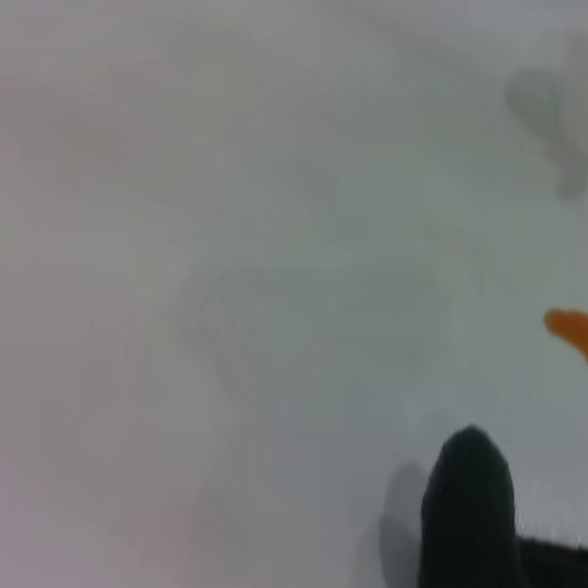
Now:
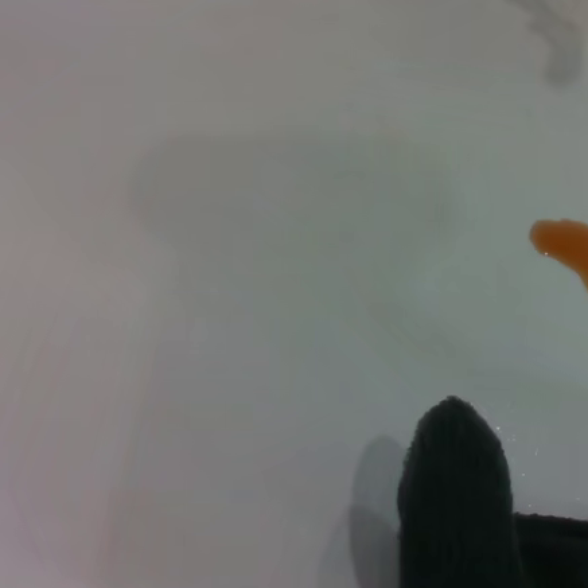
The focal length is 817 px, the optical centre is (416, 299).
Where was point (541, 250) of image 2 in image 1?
[552, 332]
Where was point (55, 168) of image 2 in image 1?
[162, 232]
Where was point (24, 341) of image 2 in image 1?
[130, 360]
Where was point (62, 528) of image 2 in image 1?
[149, 507]
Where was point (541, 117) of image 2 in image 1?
[556, 226]
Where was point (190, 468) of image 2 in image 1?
[253, 472]
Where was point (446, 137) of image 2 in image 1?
[475, 235]
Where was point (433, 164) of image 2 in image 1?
[464, 255]
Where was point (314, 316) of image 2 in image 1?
[359, 364]
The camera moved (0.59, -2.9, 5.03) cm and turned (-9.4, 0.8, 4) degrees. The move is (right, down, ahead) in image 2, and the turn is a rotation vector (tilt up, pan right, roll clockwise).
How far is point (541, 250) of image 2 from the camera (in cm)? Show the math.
In image 1: (552, 332)
Lens distortion: small
Corrected for the turn = (552, 332) rotated by (9.4, -0.8, -4) degrees = (539, 188)
Shift in y = 188 − 250 = -62 px
Pixels from centre = 188 − 299 = -111 px
Depth = (focal length × move down − pixels from centre × move ahead) / shift = (817 × (-2.9) − (-111) × 5.03) / (-62) = (-2369.3 − (-558.33)) / (-62) = -1810.97 / (-62) = 29.2 cm
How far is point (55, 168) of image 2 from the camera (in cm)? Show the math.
In image 1: (162, 232)
Lens distortion: small
Corrected for the turn = (162, 232) rotated by (9.4, -0.8, -4) degrees = (134, 113)
Shift in x = 134 − 55 = 79 px
Pixels from centre = 134 − 416 = -282 px
Depth = (focal length × move right − pixels from centre × move ahead) / shift = (817 × 0.59 − (-282) × 5.03) / 79 = (482.03 − (-1418.46)) / 79 = 1900.49 / 79 = 24.1 cm
